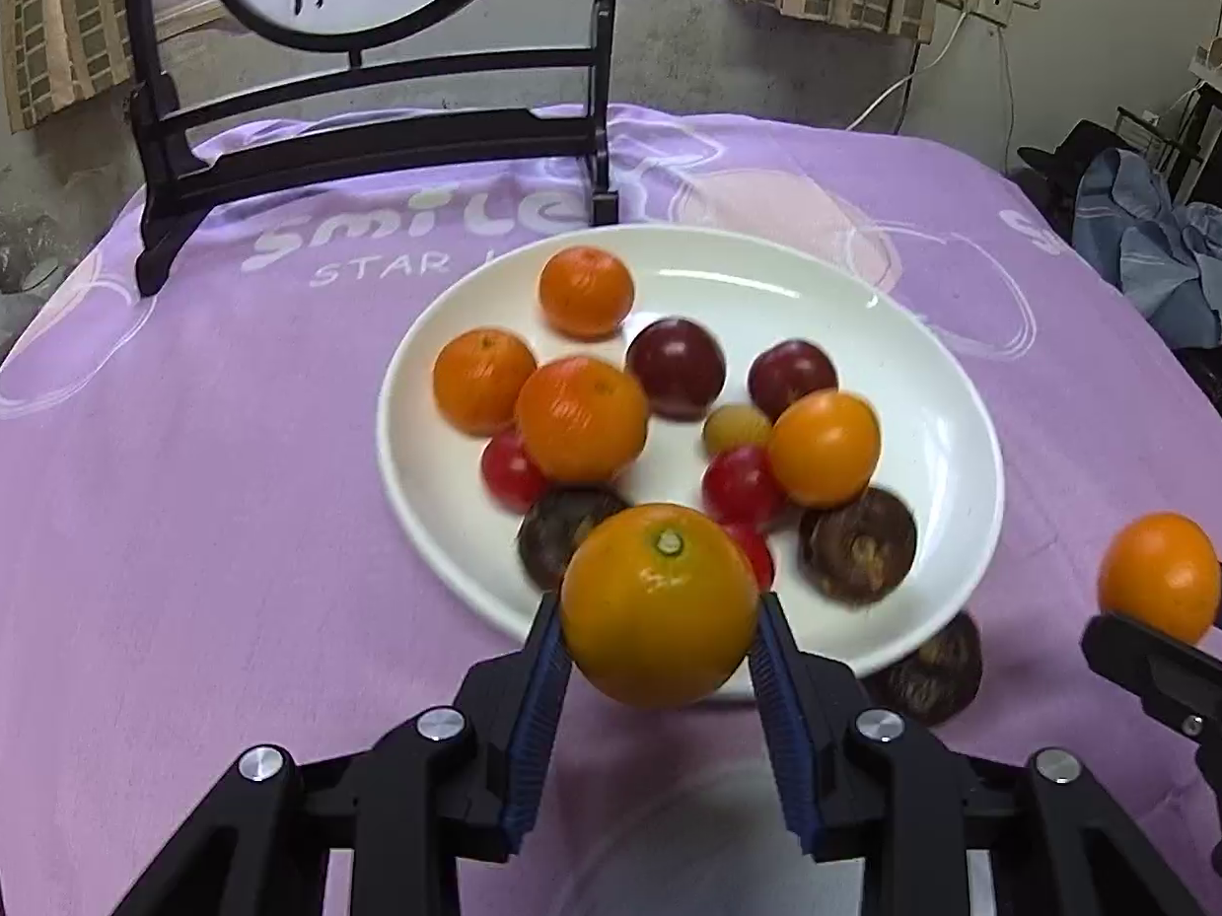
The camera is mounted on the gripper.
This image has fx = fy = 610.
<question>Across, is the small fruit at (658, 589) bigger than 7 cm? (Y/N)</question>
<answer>N</answer>
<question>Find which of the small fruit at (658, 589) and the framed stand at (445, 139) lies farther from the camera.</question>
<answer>framed stand</answer>
